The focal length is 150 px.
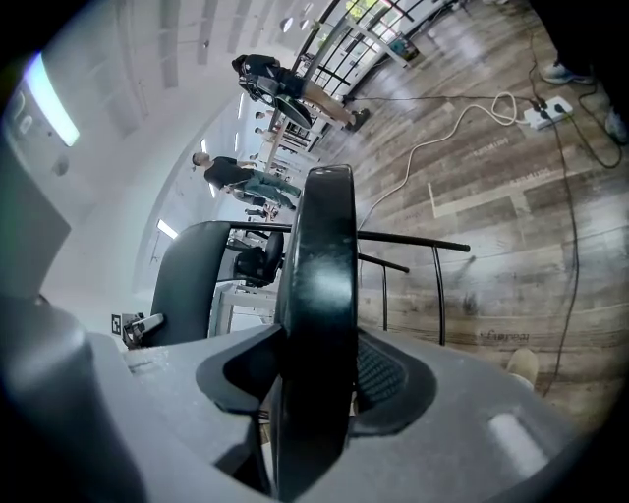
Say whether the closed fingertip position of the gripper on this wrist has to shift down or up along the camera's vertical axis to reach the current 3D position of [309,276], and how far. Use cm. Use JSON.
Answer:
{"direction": "up", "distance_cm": 3.6}

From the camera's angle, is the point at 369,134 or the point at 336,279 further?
the point at 369,134

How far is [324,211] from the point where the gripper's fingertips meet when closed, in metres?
0.09

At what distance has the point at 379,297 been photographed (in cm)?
73.1

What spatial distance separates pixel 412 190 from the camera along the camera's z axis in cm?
67.6

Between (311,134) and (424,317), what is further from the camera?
(311,134)

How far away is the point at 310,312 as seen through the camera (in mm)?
99

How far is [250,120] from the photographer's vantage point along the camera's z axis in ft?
12.15

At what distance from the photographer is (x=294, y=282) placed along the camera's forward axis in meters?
0.10

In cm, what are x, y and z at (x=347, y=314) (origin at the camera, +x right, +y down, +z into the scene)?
(2.1, 4.3, 9.5)

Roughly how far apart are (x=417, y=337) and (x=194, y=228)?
86.8cm

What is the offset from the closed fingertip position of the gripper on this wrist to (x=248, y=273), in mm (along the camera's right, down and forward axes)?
(-590, 132, 1096)

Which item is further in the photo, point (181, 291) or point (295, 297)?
point (181, 291)

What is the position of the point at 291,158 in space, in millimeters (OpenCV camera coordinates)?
(-763, -2761, 3903)

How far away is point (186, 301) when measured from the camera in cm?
28.0

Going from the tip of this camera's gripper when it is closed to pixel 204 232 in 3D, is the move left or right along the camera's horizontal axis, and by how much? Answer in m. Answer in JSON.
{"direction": "left", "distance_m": 0.282}

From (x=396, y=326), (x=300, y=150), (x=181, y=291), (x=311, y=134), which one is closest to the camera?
(x=181, y=291)

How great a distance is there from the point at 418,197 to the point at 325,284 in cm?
79.3

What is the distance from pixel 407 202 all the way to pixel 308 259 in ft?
2.65

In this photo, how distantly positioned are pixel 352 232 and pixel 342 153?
1820mm

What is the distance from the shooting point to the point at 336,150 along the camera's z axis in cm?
169.0

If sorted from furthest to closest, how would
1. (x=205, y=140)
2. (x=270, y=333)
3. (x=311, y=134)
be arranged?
(x=205, y=140), (x=311, y=134), (x=270, y=333)

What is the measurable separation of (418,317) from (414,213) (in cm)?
48.9

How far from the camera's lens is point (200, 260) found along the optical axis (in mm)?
306

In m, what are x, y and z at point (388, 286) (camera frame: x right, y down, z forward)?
(0.363, 0.174, 0.701)

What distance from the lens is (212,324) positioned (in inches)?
21.16

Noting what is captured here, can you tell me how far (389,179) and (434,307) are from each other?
0.77 m
